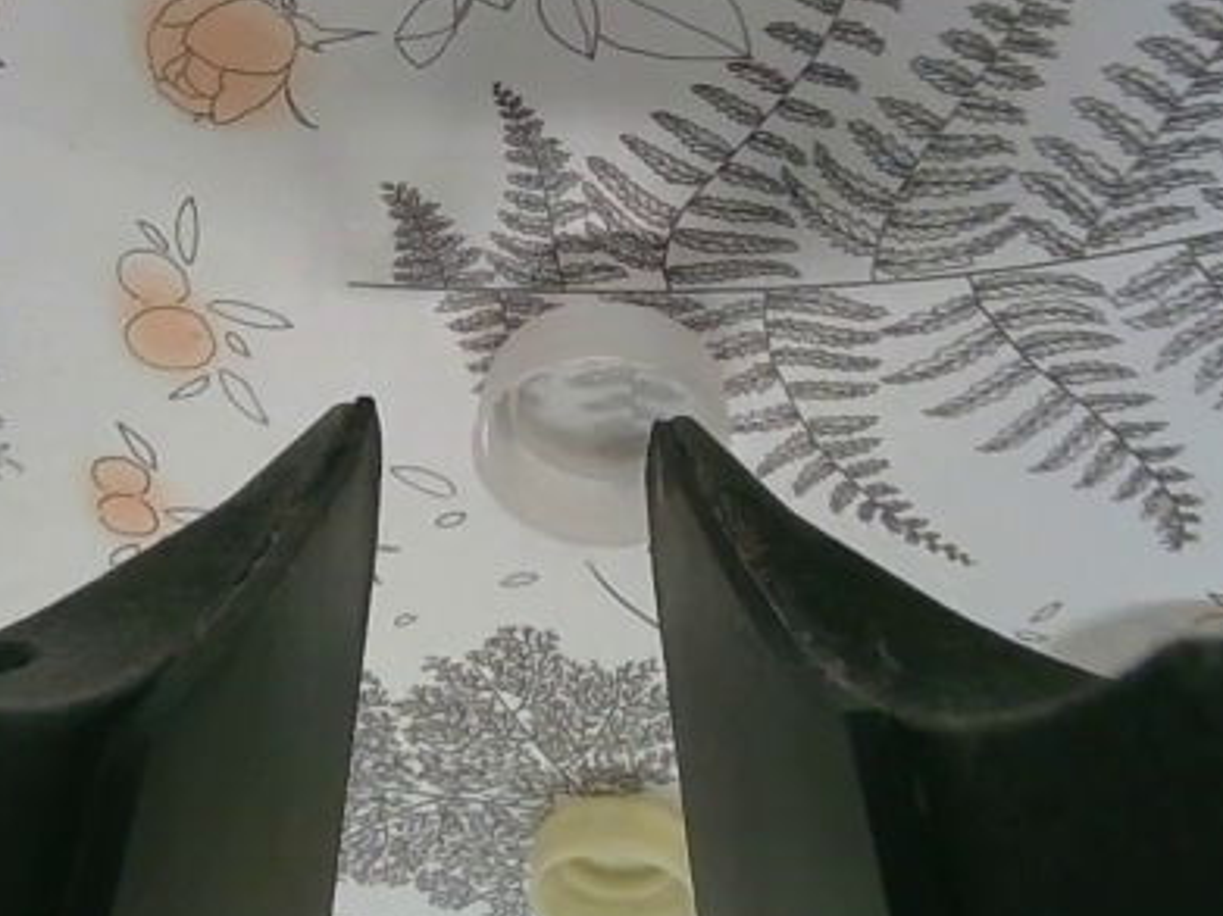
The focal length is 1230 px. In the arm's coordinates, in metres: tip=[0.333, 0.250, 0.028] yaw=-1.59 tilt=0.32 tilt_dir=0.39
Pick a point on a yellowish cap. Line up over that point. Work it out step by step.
Yellowish cap: pixel (614, 870)
Where the gripper would land: (528, 358)
Error right in the picture ≈ 0.016 m
Error up in the picture ≈ -0.113 m
Picture right, in the arm's axes = (cos(yaw), sin(yaw)) = (cos(-1.59), sin(-1.59)) = (-0.019, -1.000)
Picture up, in the arm's axes = (-sin(yaw), cos(yaw)) = (1.000, -0.019)
Move = error right × picture right + error up × picture up = 0.016 × (-0.019, -1.000) + (-0.113) × (1.000, -0.019) = (-0.113, -0.014) m
Goal = tip + move = (0.333, 0.250) + (-0.113, -0.014) = (0.220, 0.236) m
Distance to move = √((-0.113)² + (-0.014)²) = 0.114 m
Lined up before the move (within 0.02 m)? 0.114 ≥ 0.02, so no
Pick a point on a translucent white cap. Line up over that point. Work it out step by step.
Translucent white cap: pixel (583, 376)
Where the gripper would land: (528, 358)
Error right in the picture ≈ 0.008 m
Error up in the picture ≈ -0.004 m
Picture right, in the arm's axes = (cos(yaw), sin(yaw)) = (cos(-1.59), sin(-1.59)) = (-0.019, -1.000)
Picture up, in the arm's axes = (-sin(yaw), cos(yaw)) = (1.000, -0.019)
Move = error right × picture right + error up × picture up = 0.008 × (-0.019, -1.000) + (-0.004) × (1.000, -0.019) = (-0.004, -0.008) m
Goal = tip + move = (0.333, 0.250) + (-0.004, -0.008) = (0.329, 0.242) m
Distance to move = √((-0.004)² + (-0.008)²) = 0.009 m
Lined up before the move (within 0.02 m)? 0.009 < 0.02, so yes
